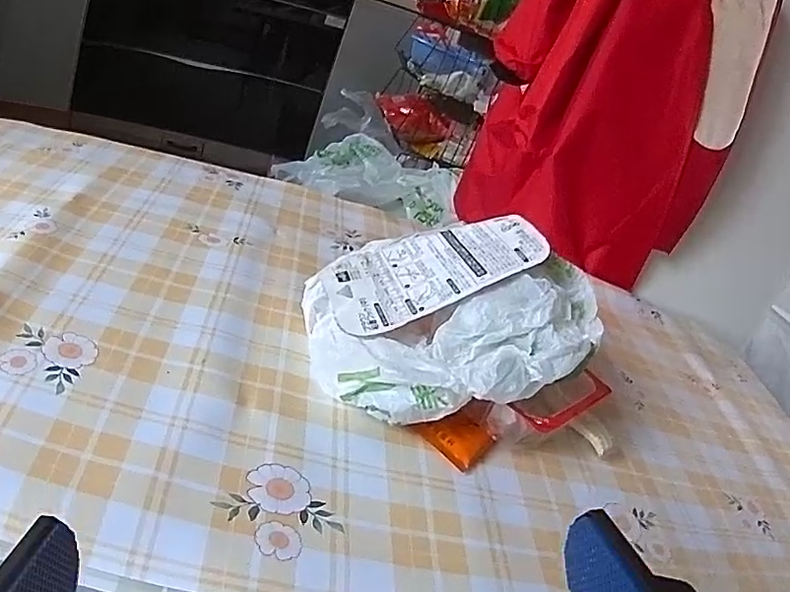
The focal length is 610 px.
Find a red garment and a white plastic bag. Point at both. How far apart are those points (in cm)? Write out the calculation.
Red garment: pixel (608, 149), depth ~ 71.5 cm
White plastic bag: pixel (520, 335), depth ~ 39.4 cm
Difference across the image ~ 35.8 cm
Depth difference = 71.5 - 39.4 = 32.1 cm
Total distance = sqrt(difference across the image**2 + depth difference**2) = sqrt(35.8**2 + 32.1**2) = 48.1 cm
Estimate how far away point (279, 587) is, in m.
0.295
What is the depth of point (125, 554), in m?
0.284
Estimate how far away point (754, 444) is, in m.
0.585
